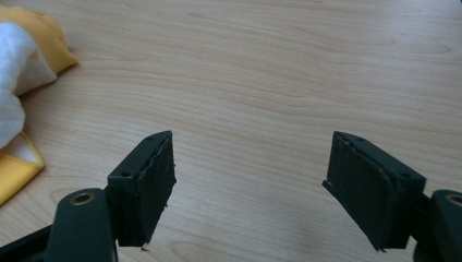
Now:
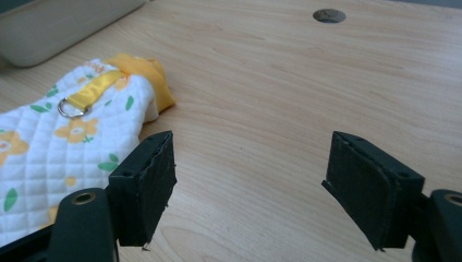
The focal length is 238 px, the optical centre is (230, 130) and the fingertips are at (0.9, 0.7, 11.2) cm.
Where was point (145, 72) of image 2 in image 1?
[24, 23]
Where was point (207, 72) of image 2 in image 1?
[117, 28]
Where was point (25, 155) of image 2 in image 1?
out of view
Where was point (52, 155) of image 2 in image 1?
out of view
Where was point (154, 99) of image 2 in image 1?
[37, 52]
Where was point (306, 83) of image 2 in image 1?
[227, 26]
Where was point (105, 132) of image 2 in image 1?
out of view
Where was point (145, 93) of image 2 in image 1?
[16, 41]
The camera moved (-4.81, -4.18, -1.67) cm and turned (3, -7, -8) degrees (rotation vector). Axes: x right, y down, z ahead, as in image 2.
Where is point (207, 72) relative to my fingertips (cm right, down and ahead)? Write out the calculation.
Same point in image 1: (117, 28)
Lens distortion: small
With the camera's turn undone = (117, 28) rotated by (-3, 7, 8) degrees = (166, 35)
Parallax in x = 166 - 207 = -41 px
Pixels from centre = 166 - 230 = -64 px
Depth = (focal length * move right - pixels from centre * move ahead) / parallax = (238 * (-4.81) - (-64) * (-1.67)) / (-41) = (-1144.78 - 106.88) / (-41) = -1251.66 / (-41) = 30.5 cm
Right of the camera = (x - centre x) * depth / focal length = (207 - 230) * 30.5 / 238 = -2.9 cm
Down from the camera = (y - centre y) * depth / focal length = (72 - 130) * 30.5 / 238 = -7.4 cm
Offset = (right, down, depth) - fingertips = (-2.9, -7.4, 30.5) - (0.9, 0.7, 11.2) = (-3.8, -8.1, 19.3) cm
Would closing now pinch that exact spot? no
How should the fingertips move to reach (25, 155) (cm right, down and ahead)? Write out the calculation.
Same point in image 1: out of view, so can't triangulate
Estimated depth ~ 16.6 cm
Right of the camera ~ -14.5 cm
Down from the camera ~ 1.8 cm
Offset = (right, down, depth) - fingertips = (-14.5, 1.8, 16.6) - (0.9, 0.7, 11.2) = (-15.4, 1.1, 5.4) cm
Would closing now pinch that exact spot? no
